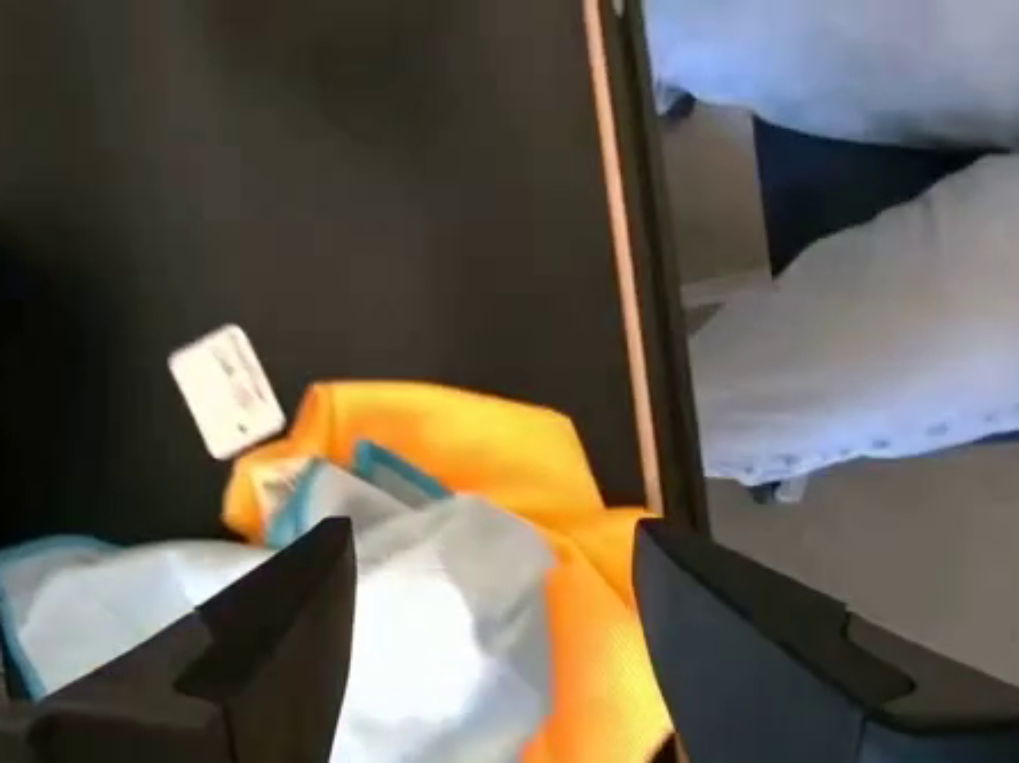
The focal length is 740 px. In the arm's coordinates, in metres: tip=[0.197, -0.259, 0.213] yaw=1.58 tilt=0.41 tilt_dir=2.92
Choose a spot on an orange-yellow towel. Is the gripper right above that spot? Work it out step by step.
Orange-yellow towel: pixel (479, 468)
Spot straight below the gripper: (412, 491)
Offset right in the image ≈ 0.028 m
Offset up in the image ≈ 0.009 m
Image right, in the arm's axes = (cos(yaw), sin(yaw)) = (cos(1.58), sin(1.58)) = (-0.009, 1.000)
Image up, in the arm's axes = (-sin(yaw), cos(yaw)) = (-1.000, -0.009)
Move = offset right * image right + offset up * image up = 0.028 * (-0.009, 1.000) + 0.009 * (-1.000, -0.009) = (-0.009, 0.028) m
Goal = tip + move = (0.197, -0.259) + (-0.009, 0.028) = (0.188, -0.231) m
Distance to move = sqrt((-0.009)^2 + 0.028^2) = 0.029 m
Lined up (within 0.02 m)? 0.029 >= 0.02, so no
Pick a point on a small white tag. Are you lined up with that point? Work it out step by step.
Small white tag: pixel (225, 392)
Spot straight below the gripper: (412, 491)
Offset right in the image ≈ -0.079 m
Offset up in the image ≈ 0.041 m
Image right, in the arm's axes = (cos(yaw), sin(yaw)) = (cos(1.58), sin(1.58)) = (-0.009, 1.000)
Image up, in the arm's axes = (-sin(yaw), cos(yaw)) = (-1.000, -0.009)
Move = offset right * image right + offset up * image up = -0.079 * (-0.009, 1.000) + 0.041 * (-1.000, -0.009) = (-0.040, -0.079) m
Goal = tip + move = (0.197, -0.259) + (-0.040, -0.079) = (0.157, -0.338) m
Distance to move = sqrt((-0.040)^2 + (-0.079)^2) = 0.089 m
Lined up (within 0.02 m)? 0.089 >= 0.02, so no
